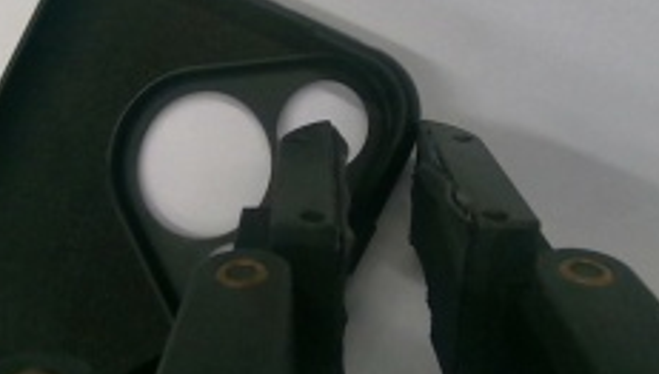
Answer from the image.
Estimate how far from the lens the phone case at <4, 264> is. Report lengths in inches.
I'd estimate 5 inches.
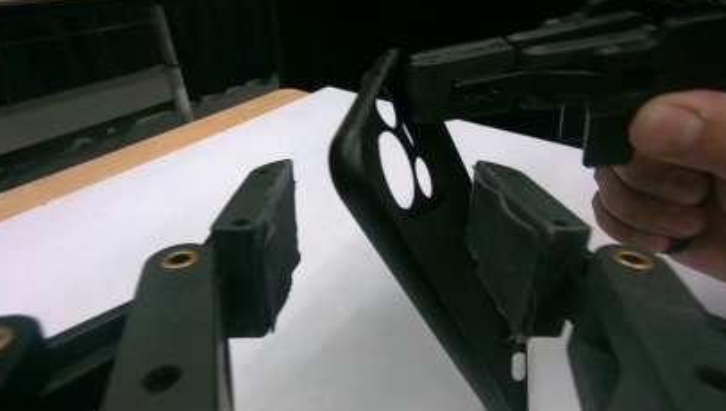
Estimate how far from the lens the case at <426, 252> is. Report lengths in inches.
I'd estimate 5 inches.
